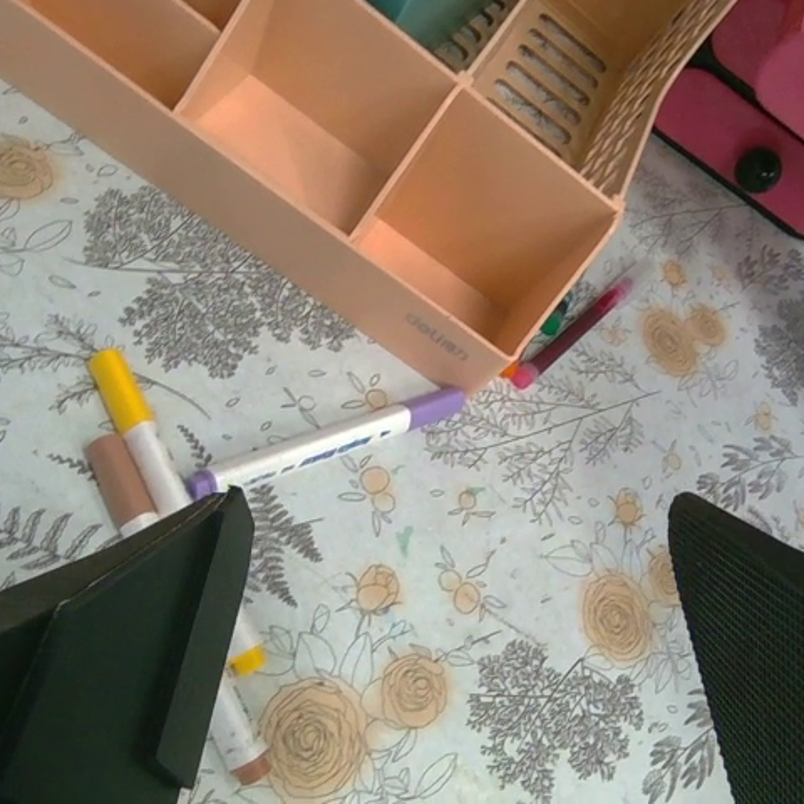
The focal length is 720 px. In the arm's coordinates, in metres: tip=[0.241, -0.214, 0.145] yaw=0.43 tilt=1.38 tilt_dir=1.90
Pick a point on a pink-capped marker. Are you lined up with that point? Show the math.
Pink-capped marker: at (617, 293)
Where the gripper would land, going straight down: (276, 618)
Offset right in the image ≈ 0.162 m
Offset up in the image ≈ 0.191 m
Image right, in the arm's axes = (cos(yaw), sin(yaw)) = (cos(0.43), sin(0.43)) = (0.909, 0.417)
Image up, in the arm's axes = (-sin(yaw), cos(yaw)) = (-0.417, 0.909)
Move = offset right · image right + offset up · image up = 0.162 · (0.909, 0.417) + 0.191 · (-0.417, 0.909) = (0.068, 0.241) m
Target = tip + move = (0.241, -0.214) + (0.068, 0.241) = (0.309, 0.027) m
Distance to move = √(0.068² + 0.241²) = 0.250 m
Lined up (within 0.02 m)? 0.250 ≥ 0.02, so no
